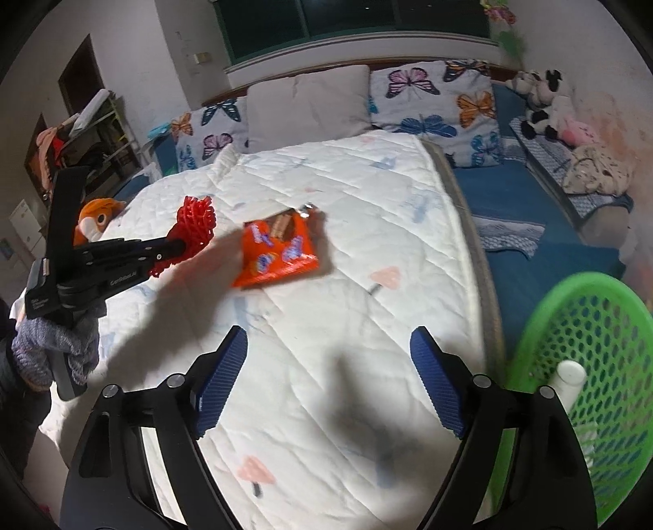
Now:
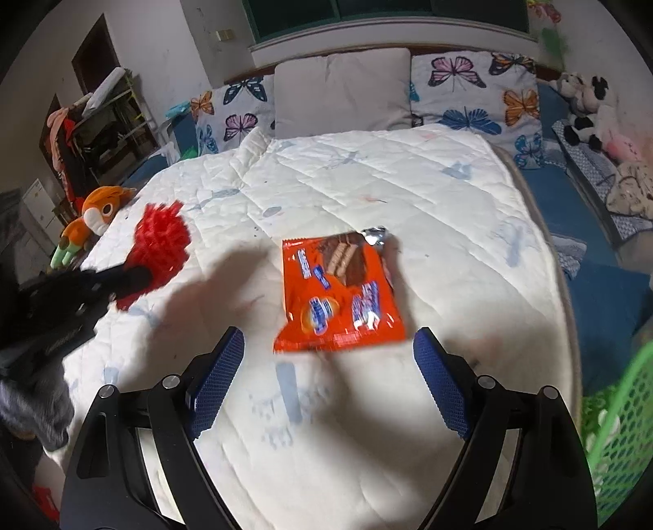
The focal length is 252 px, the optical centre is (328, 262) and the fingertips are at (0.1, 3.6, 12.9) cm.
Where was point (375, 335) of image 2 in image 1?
[298, 268]
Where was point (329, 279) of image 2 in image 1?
[272, 240]
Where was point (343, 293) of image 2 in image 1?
[280, 247]
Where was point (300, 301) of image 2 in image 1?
[252, 258]
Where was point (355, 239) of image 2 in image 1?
[290, 212]
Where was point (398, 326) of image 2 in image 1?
[314, 261]
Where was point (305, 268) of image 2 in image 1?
[258, 237]
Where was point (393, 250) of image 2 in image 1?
[320, 220]
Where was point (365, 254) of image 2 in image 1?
[295, 220]
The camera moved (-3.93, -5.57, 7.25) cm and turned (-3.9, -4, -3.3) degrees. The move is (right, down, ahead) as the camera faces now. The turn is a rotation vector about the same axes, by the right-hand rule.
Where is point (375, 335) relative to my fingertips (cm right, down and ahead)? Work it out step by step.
In image 1: (298, 268)
Lens distortion: small
Corrected for the turn = (298, 268) rotated by (3.9, 4, 3.3) degrees = (316, 250)
Shift in y = 250 - 335 = -85 px
Pixels from centre = 250 - 262 = -12 px
Depth = (focal length × move down - pixels from centre × move ahead) / shift = (252 × (-5.57) - (-12) × 7.25) / (-85) = (-1403.64 - (-87)) / (-85) = -1316.64 / (-85) = 15.5 cm
Right of the camera ≈ 3.0 cm
Down from the camera ≈ 4.7 cm
From the fingertips = (right, down, depth) - fingertips = (3.0, 4.7, 15.5) - (0.1, 3.6, 12.9) = (2.9, 1.1, 2.6) cm
Between the fingers? no
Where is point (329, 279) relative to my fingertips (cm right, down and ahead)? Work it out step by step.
In image 1: (272, 240)
Lens distortion: small
Corrected for the turn = (272, 240) rotated by (3.9, 4, 3.3) degrees = (292, 220)
Shift in y = 220 - 279 = -59 px
Pixels from centre = 220 - 262 = -42 px
Depth = (focal length × move down - pixels from centre × move ahead) / shift = (252 × (-5.57) - (-42) × 7.25) / (-59) = (-1403.64 - (-304.5)) / (-59) = -1099.14 / (-59) = 18.6 cm
Right of the camera = (x - centre x) × depth / focal length = (329 - 328) × 18.6 / 252 = 0.1 cm
Down from the camera = (y - centre y) × depth / focal length = (279 - 262) × 18.6 / 252 = 1.3 cm
From the fingertips = (right, down, depth) - fingertips = (0.1, 1.3, 18.6) - (0.1, 3.6, 12.9) = (0.0, -2.3, 5.7) cm
Between the fingers? no
